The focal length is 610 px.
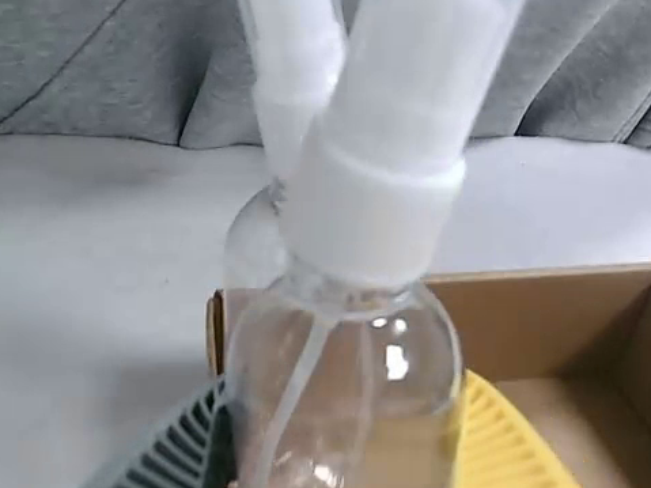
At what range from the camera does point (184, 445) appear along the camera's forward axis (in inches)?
3.84

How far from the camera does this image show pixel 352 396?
87 mm

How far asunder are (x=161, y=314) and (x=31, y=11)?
4.63 inches

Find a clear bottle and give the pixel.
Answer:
[343, 404]

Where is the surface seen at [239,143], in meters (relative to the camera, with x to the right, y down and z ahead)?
(-0.048, -0.056, 0.345)

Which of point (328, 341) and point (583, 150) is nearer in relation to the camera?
point (328, 341)

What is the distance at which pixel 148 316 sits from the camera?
0.239 m

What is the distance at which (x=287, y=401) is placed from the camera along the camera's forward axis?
89 millimetres

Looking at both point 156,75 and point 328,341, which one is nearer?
point 328,341

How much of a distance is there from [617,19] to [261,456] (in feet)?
0.972

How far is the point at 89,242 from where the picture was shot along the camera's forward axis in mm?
271

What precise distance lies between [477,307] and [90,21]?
17.0cm

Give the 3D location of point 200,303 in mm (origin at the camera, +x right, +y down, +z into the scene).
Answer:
(-51, 24, 249)

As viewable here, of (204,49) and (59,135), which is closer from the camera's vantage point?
(204,49)

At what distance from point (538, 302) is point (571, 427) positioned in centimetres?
4.9

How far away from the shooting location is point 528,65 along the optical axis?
302mm

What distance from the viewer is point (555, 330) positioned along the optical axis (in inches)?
8.61

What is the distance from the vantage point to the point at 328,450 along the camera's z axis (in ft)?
0.290
